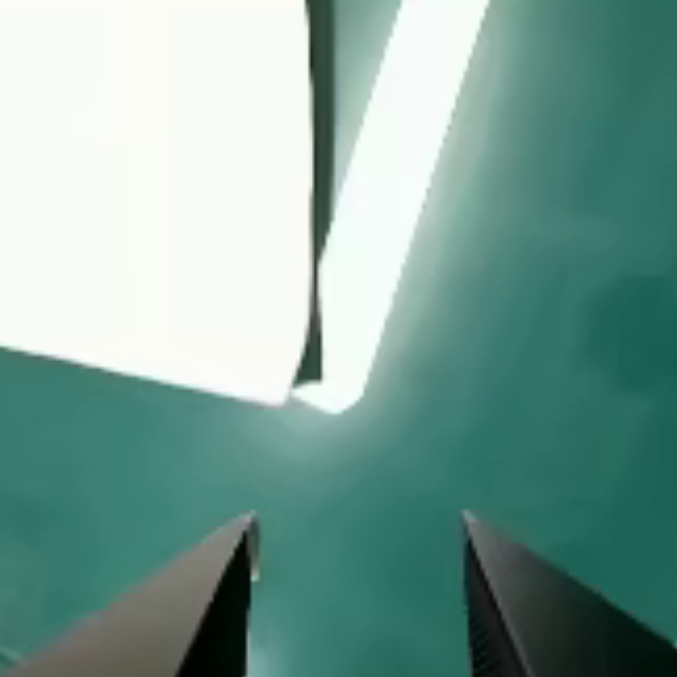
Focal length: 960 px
As far as I can tell, point (x=286, y=612) is 31.6 cm from the camera.
Of point (x=470, y=578) and point (x=248, y=282), the more remote from the camera is point (x=248, y=282).
The estimated depth of point (x=562, y=307) from the camera is 26.4 cm.
The depth at point (x=311, y=302) is 29.3 cm.
Along the camera's viewing axis, point (x=432, y=131) is 27.1 cm out.
The distance between the lens and point (x=181, y=612) is 12.5 cm.
